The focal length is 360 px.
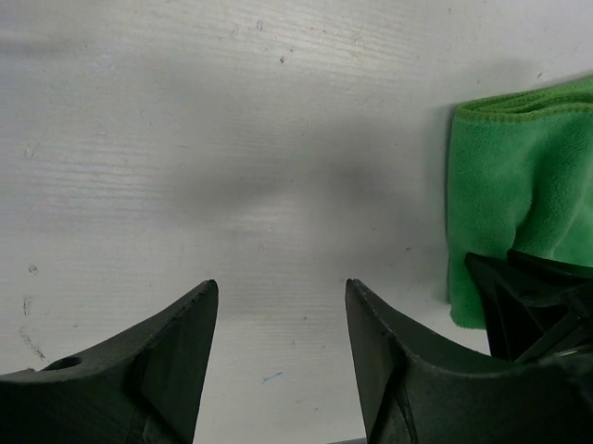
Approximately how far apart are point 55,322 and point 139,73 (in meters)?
0.14

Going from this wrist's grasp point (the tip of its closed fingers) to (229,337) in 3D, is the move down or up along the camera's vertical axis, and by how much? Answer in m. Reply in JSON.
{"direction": "down", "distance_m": 0.048}

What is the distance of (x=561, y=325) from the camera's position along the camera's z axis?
0.454ft

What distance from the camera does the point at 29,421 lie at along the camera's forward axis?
48mm

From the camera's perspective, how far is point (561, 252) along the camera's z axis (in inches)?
10.37

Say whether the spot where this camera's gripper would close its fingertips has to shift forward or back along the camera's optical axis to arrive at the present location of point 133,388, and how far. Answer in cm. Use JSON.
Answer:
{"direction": "back", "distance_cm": 7.8}

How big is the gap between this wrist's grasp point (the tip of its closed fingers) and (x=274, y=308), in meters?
0.09

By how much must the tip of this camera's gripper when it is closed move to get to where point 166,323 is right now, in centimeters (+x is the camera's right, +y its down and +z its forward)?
(-2.9, 0.2, -5.1)

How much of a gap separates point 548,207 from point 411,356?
0.20 metres

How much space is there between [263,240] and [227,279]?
3.2 cm

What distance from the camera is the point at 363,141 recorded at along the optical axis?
20.5 cm

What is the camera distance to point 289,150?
19.6 cm

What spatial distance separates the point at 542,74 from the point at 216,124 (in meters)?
0.20

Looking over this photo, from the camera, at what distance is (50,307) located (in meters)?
0.19

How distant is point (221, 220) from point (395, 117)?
0.11 metres

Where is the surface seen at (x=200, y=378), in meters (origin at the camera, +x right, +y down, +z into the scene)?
(-0.034, 0.051, 0.120)

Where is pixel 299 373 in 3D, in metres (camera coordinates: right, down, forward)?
(-0.002, 0.109, 0.264)

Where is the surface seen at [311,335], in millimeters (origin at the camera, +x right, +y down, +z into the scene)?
(6, 77, 252)

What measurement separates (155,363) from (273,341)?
17.2cm

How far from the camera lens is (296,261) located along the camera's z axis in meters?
0.23

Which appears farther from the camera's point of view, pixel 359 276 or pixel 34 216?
pixel 359 276

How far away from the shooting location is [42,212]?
0.569 ft

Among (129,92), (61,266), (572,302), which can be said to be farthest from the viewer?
(61,266)

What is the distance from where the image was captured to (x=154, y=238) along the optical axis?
0.637 feet

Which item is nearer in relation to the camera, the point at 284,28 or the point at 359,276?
the point at 284,28

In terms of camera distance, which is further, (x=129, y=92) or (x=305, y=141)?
(x=305, y=141)

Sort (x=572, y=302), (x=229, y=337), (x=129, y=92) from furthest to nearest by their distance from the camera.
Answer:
(x=229, y=337)
(x=129, y=92)
(x=572, y=302)
